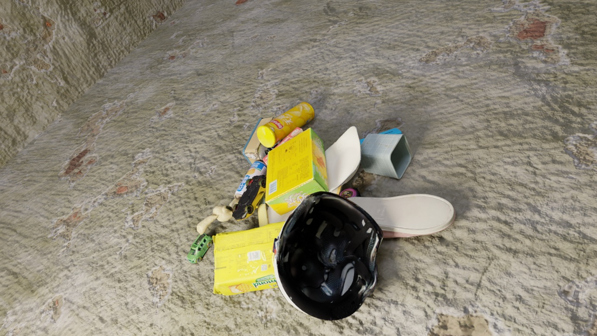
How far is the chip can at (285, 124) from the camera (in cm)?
136.2
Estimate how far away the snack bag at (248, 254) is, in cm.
104.9
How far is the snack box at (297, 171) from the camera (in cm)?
116.6
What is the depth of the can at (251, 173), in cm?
129.9
